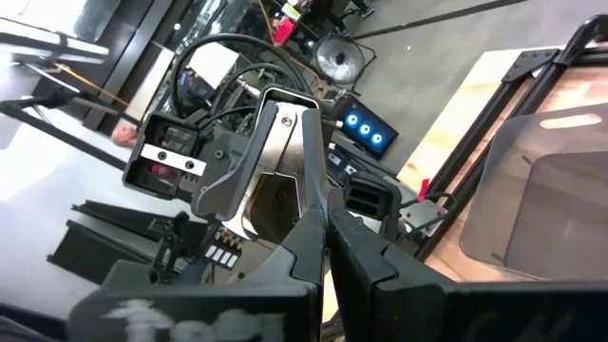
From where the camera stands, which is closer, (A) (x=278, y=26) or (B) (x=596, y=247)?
(B) (x=596, y=247)

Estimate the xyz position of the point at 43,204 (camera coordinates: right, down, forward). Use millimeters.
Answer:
(-2964, 406, 3506)

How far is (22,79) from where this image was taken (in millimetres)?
2467

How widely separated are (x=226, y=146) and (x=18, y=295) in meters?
4.710

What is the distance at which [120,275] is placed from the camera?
2.708m

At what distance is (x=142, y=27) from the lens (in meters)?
3.614

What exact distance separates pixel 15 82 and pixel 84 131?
103.5 cm

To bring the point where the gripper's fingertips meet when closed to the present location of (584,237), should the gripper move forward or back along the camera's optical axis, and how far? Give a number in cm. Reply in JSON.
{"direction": "forward", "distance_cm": 23.1}

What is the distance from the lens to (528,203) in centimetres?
40.7

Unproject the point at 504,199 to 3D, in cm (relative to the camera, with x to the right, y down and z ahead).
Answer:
(27.3, 4.1, 41.3)

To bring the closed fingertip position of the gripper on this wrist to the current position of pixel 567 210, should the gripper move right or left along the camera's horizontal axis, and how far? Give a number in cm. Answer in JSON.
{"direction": "right", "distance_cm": 30.8}

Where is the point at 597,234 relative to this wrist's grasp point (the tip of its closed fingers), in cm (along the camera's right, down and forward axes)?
(31.1, 5.2, 22.4)

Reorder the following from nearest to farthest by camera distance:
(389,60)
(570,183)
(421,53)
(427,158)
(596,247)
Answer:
(596,247), (570,183), (427,158), (421,53), (389,60)

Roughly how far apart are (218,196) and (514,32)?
2.220m

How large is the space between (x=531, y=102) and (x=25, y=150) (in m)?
4.534

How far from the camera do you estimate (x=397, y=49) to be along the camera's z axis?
293.9 cm

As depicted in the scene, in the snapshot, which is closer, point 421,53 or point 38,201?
point 421,53

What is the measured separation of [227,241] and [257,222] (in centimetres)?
156.0

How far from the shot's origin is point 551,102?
0.454 metres

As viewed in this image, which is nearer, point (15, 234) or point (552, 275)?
point (552, 275)

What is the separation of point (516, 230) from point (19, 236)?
4633 millimetres

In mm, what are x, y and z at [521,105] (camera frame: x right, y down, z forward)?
(338, -98, 472)

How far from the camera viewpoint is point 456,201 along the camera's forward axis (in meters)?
0.480

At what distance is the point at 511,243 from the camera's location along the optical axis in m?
0.398

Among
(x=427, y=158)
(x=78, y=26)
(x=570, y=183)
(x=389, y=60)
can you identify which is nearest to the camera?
(x=570, y=183)

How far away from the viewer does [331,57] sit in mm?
3115

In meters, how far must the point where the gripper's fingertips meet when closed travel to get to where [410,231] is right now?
0.432
